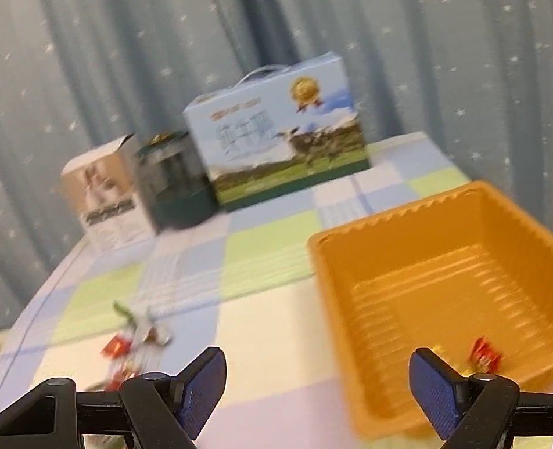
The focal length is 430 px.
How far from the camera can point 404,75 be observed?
0.86 meters

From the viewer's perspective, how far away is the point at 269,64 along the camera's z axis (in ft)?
2.96

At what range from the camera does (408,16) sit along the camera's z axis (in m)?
0.81

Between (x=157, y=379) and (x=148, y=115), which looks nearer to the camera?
(x=157, y=379)

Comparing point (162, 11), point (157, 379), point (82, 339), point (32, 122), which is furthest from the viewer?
point (32, 122)

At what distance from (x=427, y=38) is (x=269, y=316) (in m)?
0.70

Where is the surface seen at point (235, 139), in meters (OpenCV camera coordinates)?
(-0.071, -0.145, 0.732)

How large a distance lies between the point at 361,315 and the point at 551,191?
94.8 centimetres

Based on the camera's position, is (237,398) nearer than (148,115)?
Yes

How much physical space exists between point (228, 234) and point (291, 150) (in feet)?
0.59

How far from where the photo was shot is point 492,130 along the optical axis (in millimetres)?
907

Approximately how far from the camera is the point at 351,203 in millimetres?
659

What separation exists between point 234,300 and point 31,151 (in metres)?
0.77

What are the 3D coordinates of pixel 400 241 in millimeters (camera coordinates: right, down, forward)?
(137, 18, 468)

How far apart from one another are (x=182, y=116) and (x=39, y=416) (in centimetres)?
98.1

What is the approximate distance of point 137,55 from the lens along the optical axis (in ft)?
2.99

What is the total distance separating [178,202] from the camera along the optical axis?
0.77 m

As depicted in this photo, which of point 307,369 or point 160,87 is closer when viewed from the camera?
point 307,369

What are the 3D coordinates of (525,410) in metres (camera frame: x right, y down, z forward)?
(0.052, 0.039, 0.074)

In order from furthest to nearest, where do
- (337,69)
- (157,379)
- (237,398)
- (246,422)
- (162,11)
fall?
1. (162,11)
2. (337,69)
3. (237,398)
4. (246,422)
5. (157,379)

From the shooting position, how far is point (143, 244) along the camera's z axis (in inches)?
31.30

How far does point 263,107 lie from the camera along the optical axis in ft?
2.33

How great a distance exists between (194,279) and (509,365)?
0.43 metres
